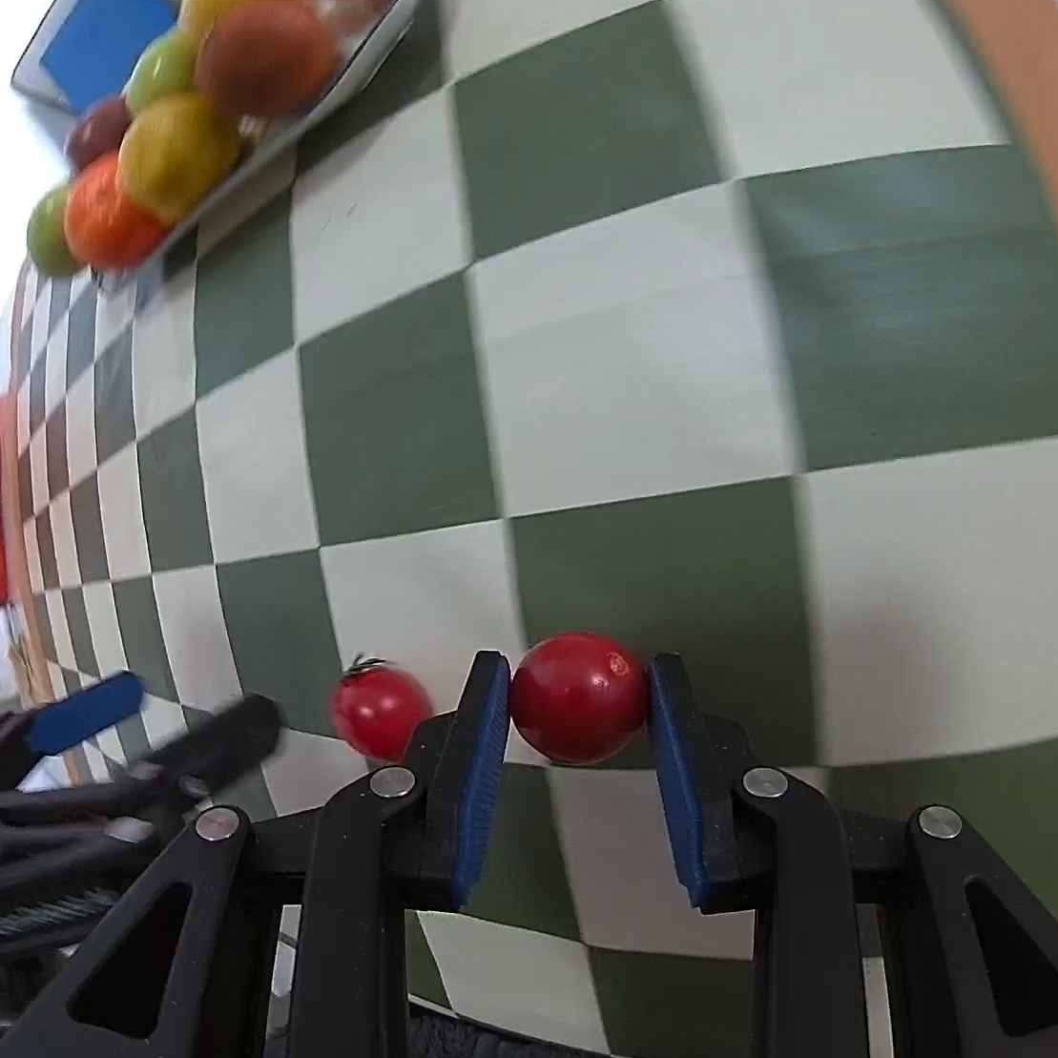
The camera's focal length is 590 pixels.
Question: In the camera view, which way is the bright round orange near (111, 230) from the smooth red fruit near (577, 691): left or right?
Answer: left

Question: Keeping the camera still, which direction would the brown fruit near (264, 71) have to move to be centred left-to-right in the image? Answer left or right.
Answer: right

Question: Moving the smooth red fruit near (577, 691) so it sits at the bright round orange near (111, 230): farther from the camera, or closer to the camera?
Answer: farther

Question: Is the smooth red fruit near (577, 691) too wide for the jaws at an opening of 0.5 inches? Return a boolean.
Answer: true

